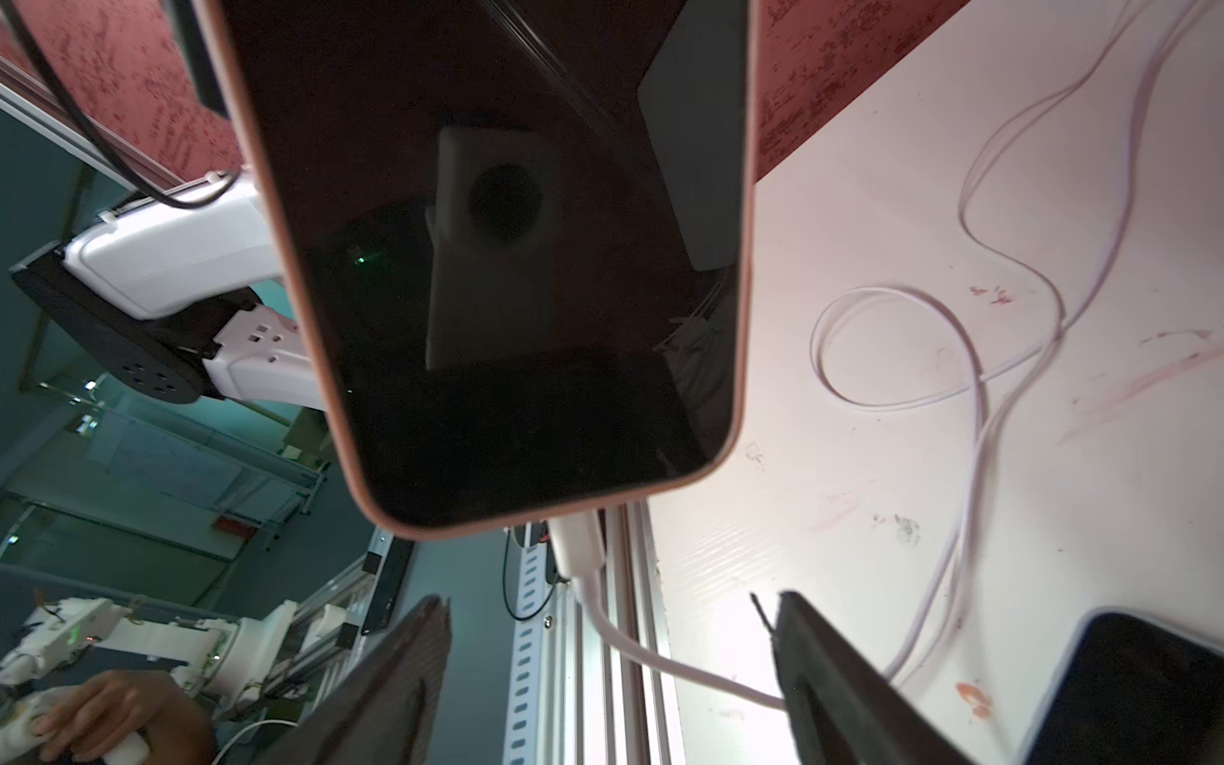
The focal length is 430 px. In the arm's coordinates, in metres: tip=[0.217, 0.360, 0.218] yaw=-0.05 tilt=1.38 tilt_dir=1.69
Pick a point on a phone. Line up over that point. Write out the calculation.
Phone: pixel (1103, 697)
Spot straight below the gripper: (606, 618)
Offset right in the picture ~ 0.081 m
Offset up in the picture ~ 0.009 m (measured parallel to the ground, though from here the point appears below the landing spot)
Picture right, in the arm's axes = (cos(yaw), sin(yaw)) = (cos(-0.05), sin(-0.05)) = (0.999, -0.050)
Picture up, in the arm's axes = (-sin(yaw), cos(yaw)) = (0.050, 0.999)
Move = offset right * picture right + offset up * picture up = 0.081 * (0.999, -0.050) + 0.009 * (0.050, 0.999) = (0.081, 0.005) m
New position = tip + move = (0.217, 0.360) + (0.081, 0.005) = (0.298, 0.365) m
Distance to move = sqrt(0.081**2 + 0.005**2) = 0.081 m
Lined up to begin with (within 0.02 m)? 0.081 >= 0.02, so no
